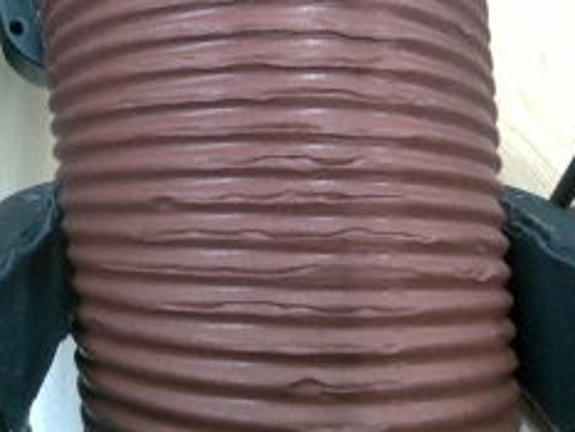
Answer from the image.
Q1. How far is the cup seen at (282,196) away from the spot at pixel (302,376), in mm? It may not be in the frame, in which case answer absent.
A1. approximately 21 mm

